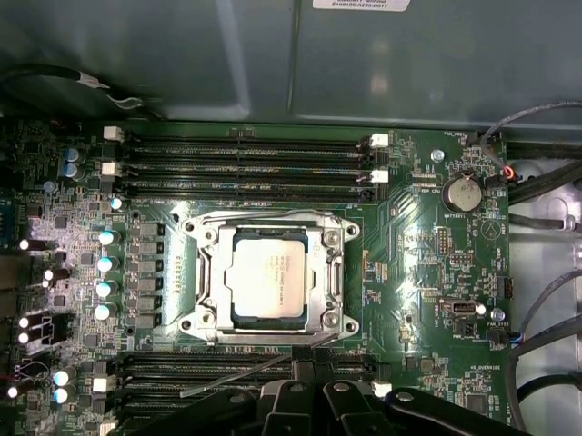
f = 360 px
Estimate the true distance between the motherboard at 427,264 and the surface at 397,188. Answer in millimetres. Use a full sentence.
Between the motherboard at 427,264 and the surface at 397,188, the distance is 49 millimetres.
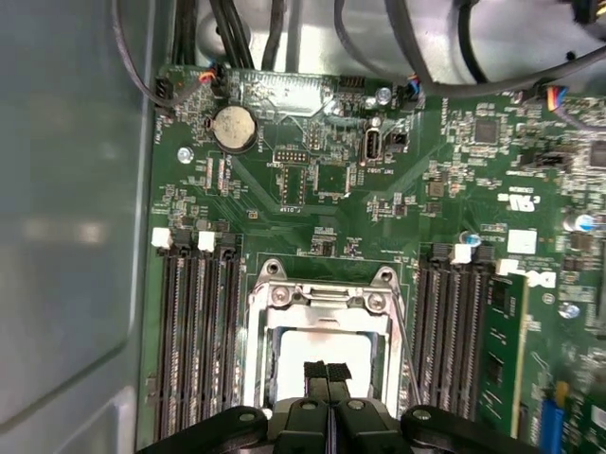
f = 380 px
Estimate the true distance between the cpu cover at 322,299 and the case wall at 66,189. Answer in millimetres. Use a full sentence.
Between the cpu cover at 322,299 and the case wall at 66,189, the distance is 113 millimetres.
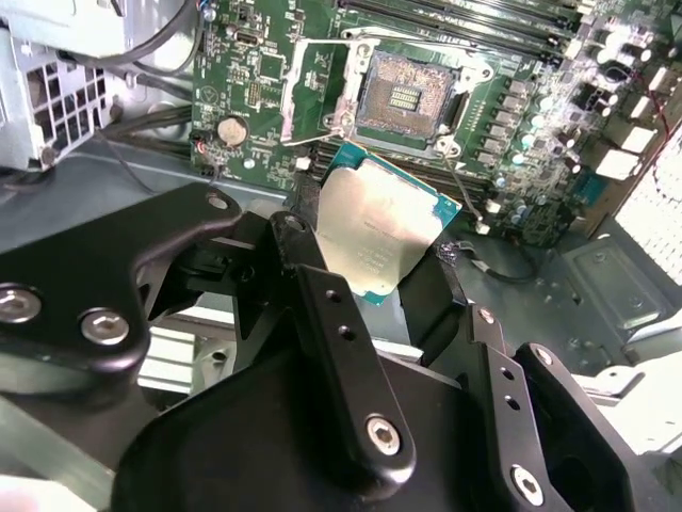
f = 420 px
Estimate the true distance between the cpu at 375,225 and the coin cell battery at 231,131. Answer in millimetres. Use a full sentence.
Between the cpu at 375,225 and the coin cell battery at 231,131, the distance is 197 millimetres.
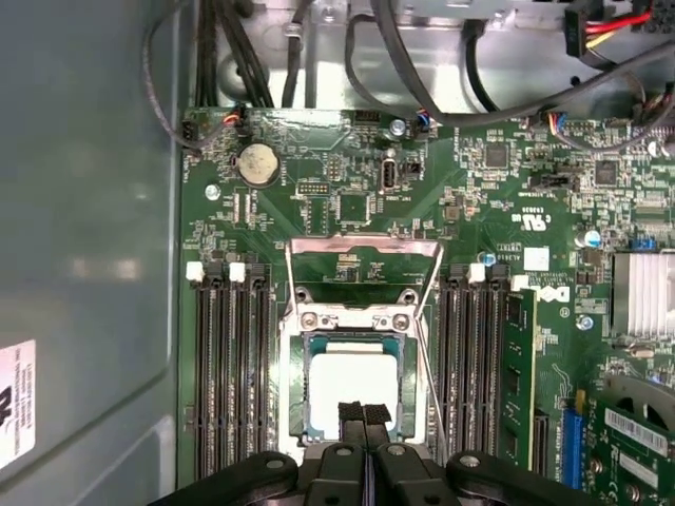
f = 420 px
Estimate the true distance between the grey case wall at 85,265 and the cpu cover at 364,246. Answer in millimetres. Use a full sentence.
Between the grey case wall at 85,265 and the cpu cover at 364,246, the distance is 125 millimetres.
